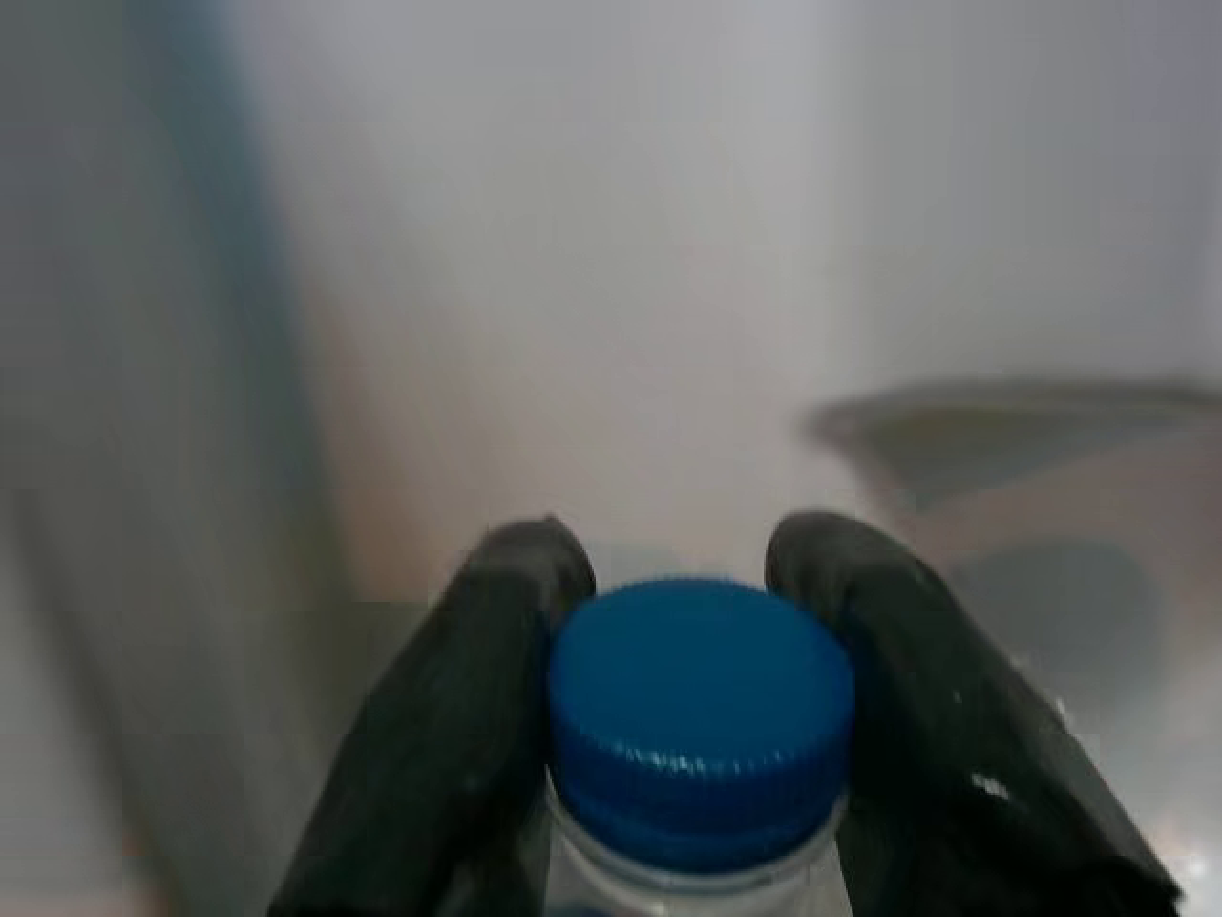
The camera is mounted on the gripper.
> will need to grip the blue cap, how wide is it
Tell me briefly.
The real-world width of the blue cap is close to 0.025 m.
